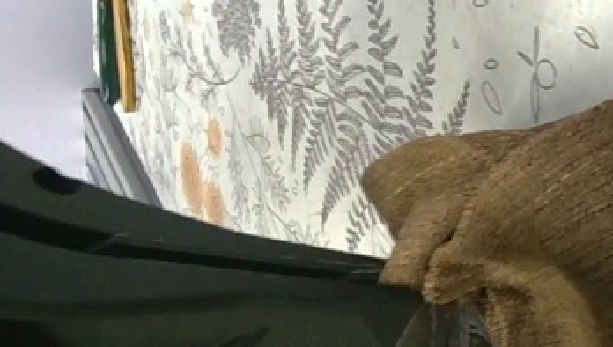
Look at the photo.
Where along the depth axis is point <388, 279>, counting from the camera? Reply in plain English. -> In this image, the depth of point <388, 279> is roughly 15.7 centimetres.
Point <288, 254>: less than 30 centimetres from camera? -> yes
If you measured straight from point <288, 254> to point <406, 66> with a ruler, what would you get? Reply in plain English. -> distance from point <288, 254> to point <406, 66> is roughly 8.3 centimetres
